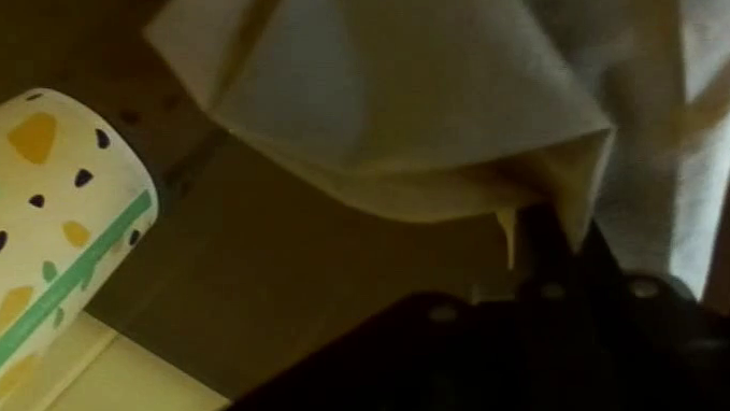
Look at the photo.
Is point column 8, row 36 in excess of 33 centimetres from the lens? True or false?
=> false
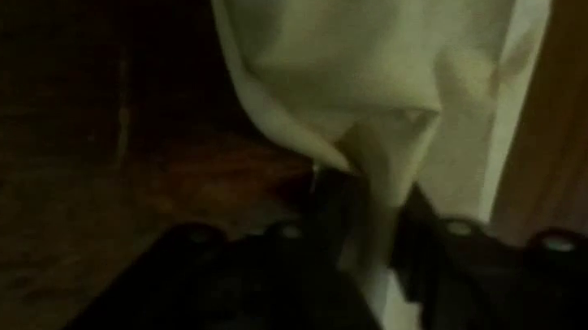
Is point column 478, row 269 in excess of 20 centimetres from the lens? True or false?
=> false
